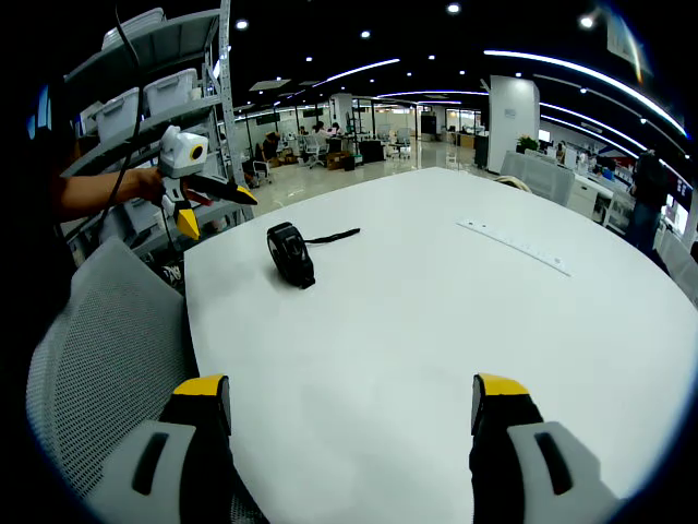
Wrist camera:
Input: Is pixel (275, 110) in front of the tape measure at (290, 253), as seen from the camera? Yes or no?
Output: no
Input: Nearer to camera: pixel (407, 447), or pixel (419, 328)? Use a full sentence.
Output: Weighing pixel (407, 447) against pixel (419, 328) for camera distance, the nearer is pixel (407, 447).
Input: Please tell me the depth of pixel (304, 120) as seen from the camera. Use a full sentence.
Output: Pixel (304, 120) is at a depth of 5.368 meters.
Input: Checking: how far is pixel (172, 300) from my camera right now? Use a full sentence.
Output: From the look of it, pixel (172, 300) is 0.326 meters from the camera.
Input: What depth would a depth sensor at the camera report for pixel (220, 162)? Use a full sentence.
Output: Measured from the camera, pixel (220, 162) is 1.046 meters away.
